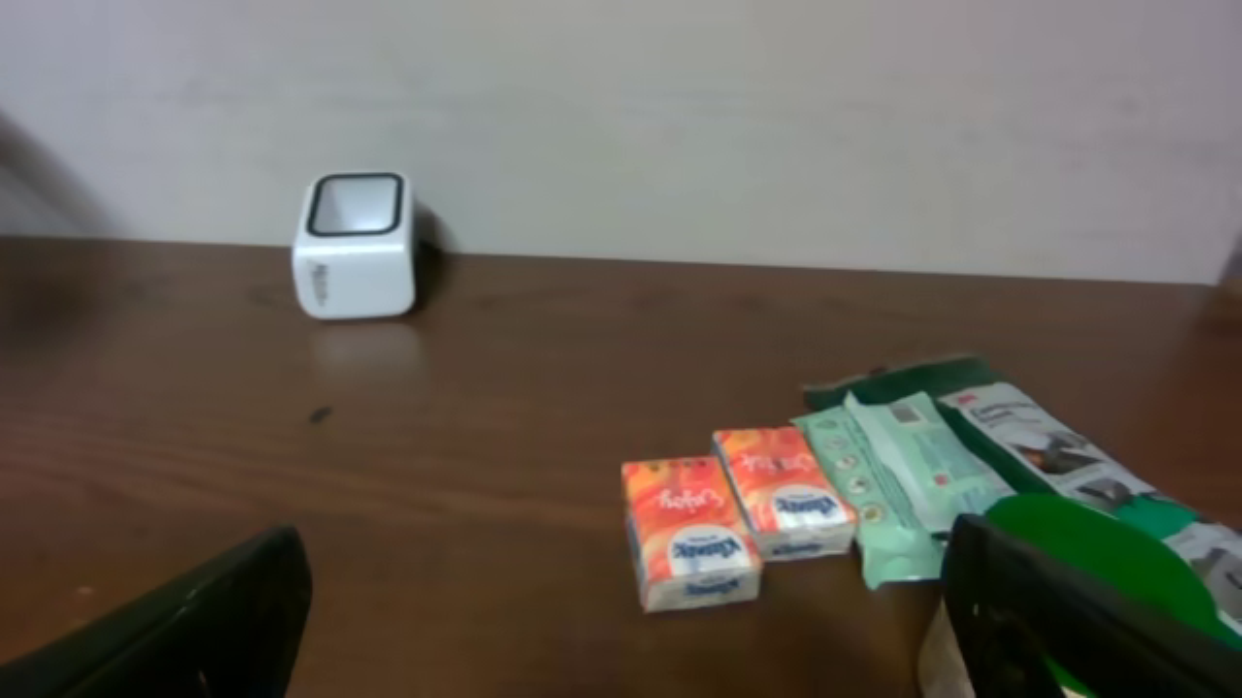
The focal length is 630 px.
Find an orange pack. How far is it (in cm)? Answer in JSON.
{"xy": [691, 543], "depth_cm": 28.1}
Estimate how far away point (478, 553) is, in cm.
30.8
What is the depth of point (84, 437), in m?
0.375
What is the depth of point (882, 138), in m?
0.554
